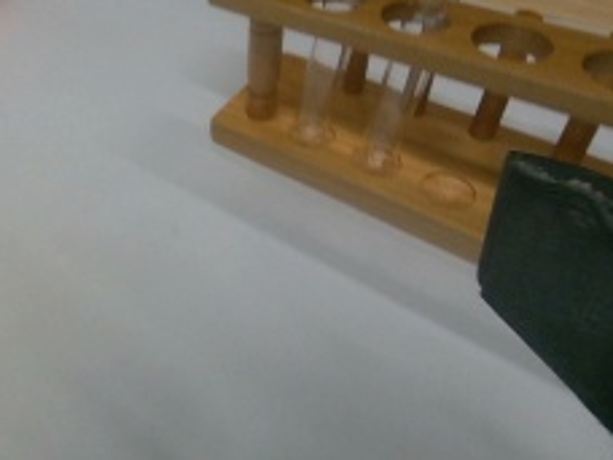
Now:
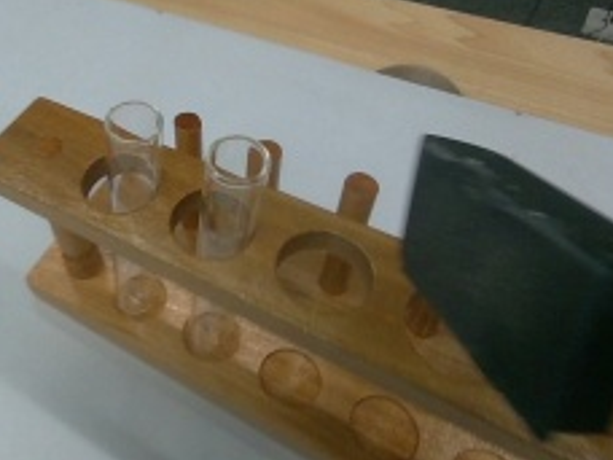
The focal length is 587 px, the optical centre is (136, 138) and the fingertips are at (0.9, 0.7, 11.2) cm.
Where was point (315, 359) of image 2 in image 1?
[470, 180]
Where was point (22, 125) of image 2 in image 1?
out of view
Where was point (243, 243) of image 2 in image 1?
[444, 24]
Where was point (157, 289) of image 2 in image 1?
[327, 131]
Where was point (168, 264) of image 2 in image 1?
[382, 41]
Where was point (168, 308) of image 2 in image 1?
[337, 142]
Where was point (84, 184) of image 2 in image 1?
out of view
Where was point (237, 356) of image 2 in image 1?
[402, 172]
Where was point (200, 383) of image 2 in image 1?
[368, 191]
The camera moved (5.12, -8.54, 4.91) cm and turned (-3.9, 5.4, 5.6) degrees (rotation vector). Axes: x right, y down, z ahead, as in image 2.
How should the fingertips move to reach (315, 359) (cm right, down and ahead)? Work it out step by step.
Match in image 1: (470, 180)
Lens distortion: small
With the camera's turn undone = (470, 180) rotated by (3.9, -5.4, -5.6) degrees = (401, 110)
Disparity in y = 110 - 359 = -249 px
Pixels from centre = 110 - 138 = -28 px
Depth = (focal length * move down - pixels from centre * move ahead) / disparity = (587 * (-8.54) - (-28) * 4.91) / (-249) = (-5012.98 - (-137.48)) / (-249) = -4875.5 / (-249) = 19.6 cm
Right of the camera = (x - centre x) * depth / focal length = (315 - 136) * 19.6 / 587 = 6.0 cm
Down from the camera = (y - centre y) * depth / focal length = (359 - 138) * 19.6 / 587 = 7.4 cm
Offset = (right, down, depth) - fingertips = (6.0, 7.4, 19.6) - (0.9, 0.7, 11.2) = (5.1, 6.7, 8.4) cm
If I closed now, would that point be between the fingertips? no
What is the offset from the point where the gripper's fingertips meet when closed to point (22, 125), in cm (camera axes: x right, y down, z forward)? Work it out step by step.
Match in image 1: out of view, so can't triangulate
Depth: about 18.7 cm
Right of the camera = (x - centre x) * depth / focal length = (22 - 136) * 18.7 / 587 = -3.6 cm
Down from the camera = (y - centre y) * depth / focal length = (125 - 138) * 18.7 / 587 = -0.4 cm
Offset = (right, down, depth) - fingertips = (-3.6, -0.4, 18.7) - (0.9, 0.7, 11.2) = (-4.5, -1.1, 7.5) cm
If I closed now, would that point be between the fingertips? no
